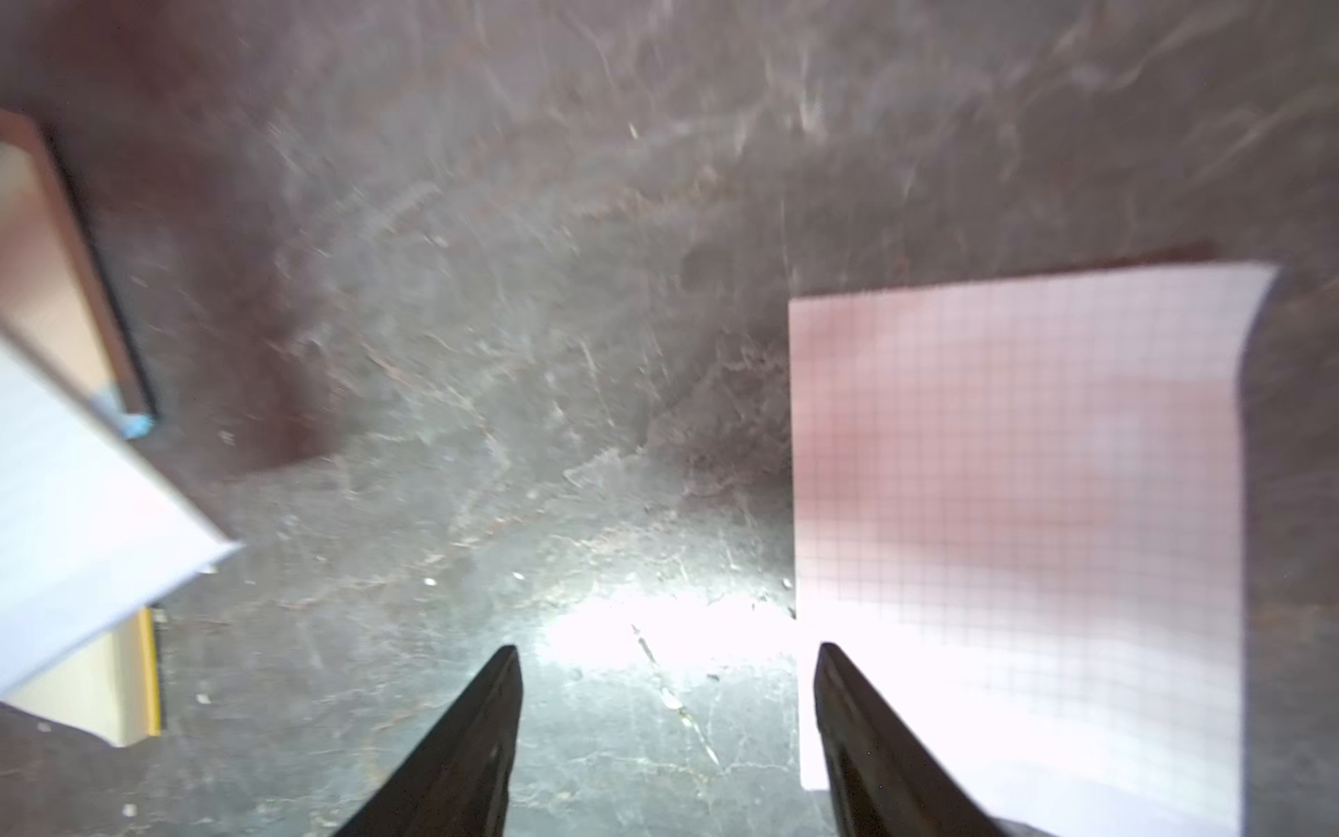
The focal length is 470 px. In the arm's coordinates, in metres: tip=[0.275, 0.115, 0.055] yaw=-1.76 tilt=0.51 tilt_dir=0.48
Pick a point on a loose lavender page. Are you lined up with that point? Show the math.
Loose lavender page: pixel (1014, 543)
Where the gripper would land: (714, 582)
Error right in the image ≈ 0.074 m
Error up in the image ≈ 0.020 m
Image right, in the arm's axes = (cos(yaw), sin(yaw)) = (cos(-1.76), sin(-1.76)) = (-0.188, -0.982)
Image up, in the arm's axes = (-sin(yaw), cos(yaw)) = (0.982, -0.188)
Move = error right × image right + error up × image up = 0.074 × (-0.188, -0.982) + 0.020 × (0.982, -0.188) = (0.006, -0.076) m
Goal = tip + move = (0.275, 0.115) + (0.006, -0.076) = (0.281, 0.039) m
Length of the move = √(0.006² + (-0.076)²) = 0.076 m
Lined up (within 0.02 m)? 0.076 ≥ 0.02, so no
